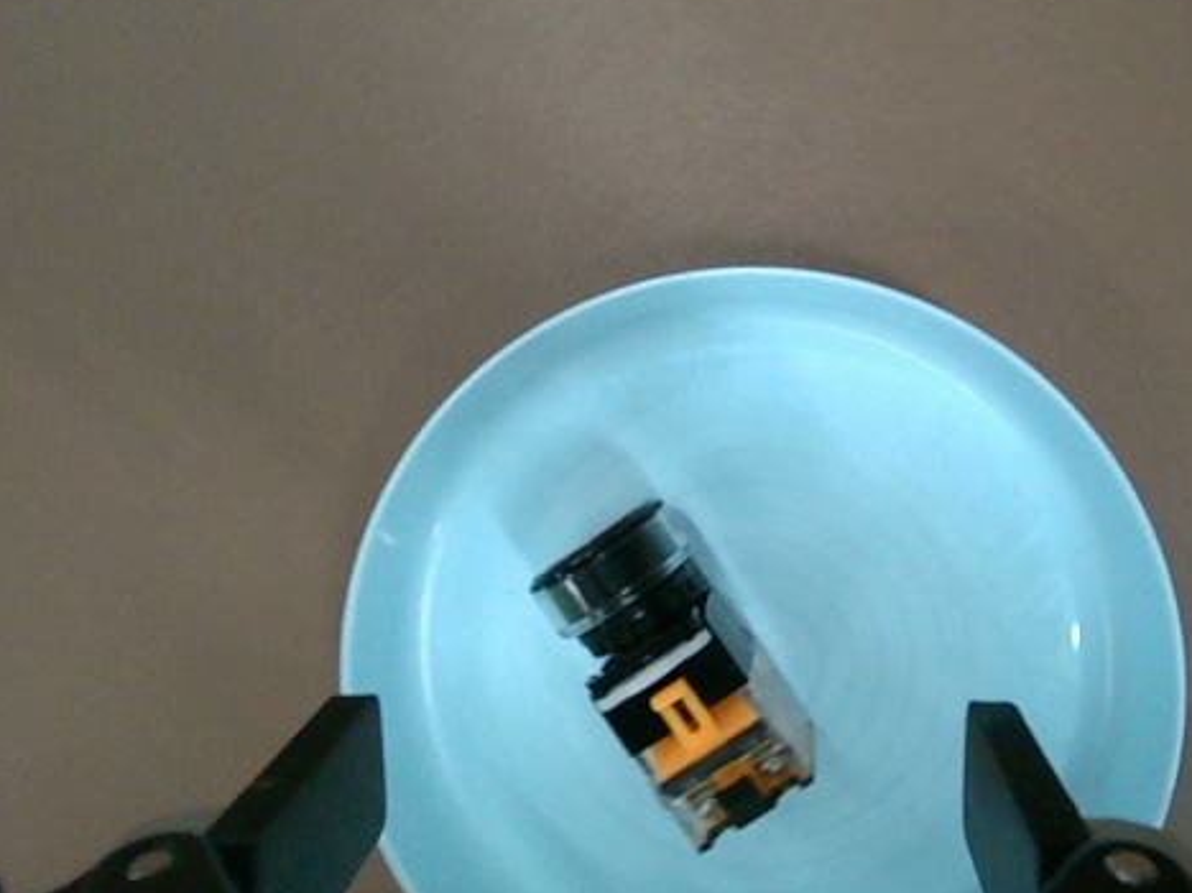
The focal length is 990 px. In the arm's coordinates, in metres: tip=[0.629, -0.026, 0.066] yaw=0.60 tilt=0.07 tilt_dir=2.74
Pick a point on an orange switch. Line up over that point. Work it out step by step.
Orange switch: at (670, 669)
Going straight down, the gripper lands at: (693, 679)
Offset right in the picture ≈ -0.005 m
Offset up in the picture ≈ 0.002 m
Picture right, in the arm's axes = (cos(yaw), sin(yaw)) = (cos(0.60), sin(0.60)) = (0.825, 0.565)
Picture up, in the arm's axes = (-sin(yaw), cos(yaw)) = (-0.565, 0.825)
Move = offset right · picture right + offset up · picture up = -0.005 · (0.825, 0.565) + 0.002 · (-0.565, 0.825) = (-0.005, -0.001) m
Goal = tip + move = (0.629, -0.026) + (-0.005, -0.001) = (0.624, -0.027) m
Distance to move = √((-0.005)² + (-0.001)²) = 0.005 m
Lined up to begin with (within 0.02 m)? 0.005 < 0.02, so yes
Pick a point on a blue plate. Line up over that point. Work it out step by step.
Blue plate: at (983, 501)
Going straight down, the gripper lands at: (693, 679)
Offset right in the picture ≈ 0.064 m
Offset up in the picture ≈ 0.032 m
Picture right, in the arm's axes = (cos(yaw), sin(yaw)) = (cos(0.60), sin(0.60)) = (0.825, 0.565)
Picture up, in the arm's axes = (-sin(yaw), cos(yaw)) = (-0.565, 0.825)
Move = offset right · picture right + offset up · picture up = 0.064 · (0.825, 0.565) + 0.032 · (-0.565, 0.825) = (0.035, 0.063) m
Goal = tip + move = (0.629, -0.026) + (0.035, 0.063) = (0.664, 0.037) m
Distance to move = √(0.035² + 0.063²) = 0.072 m
Lined up to begin with (within 0.02 m)? 0.072 ≥ 0.02, so no
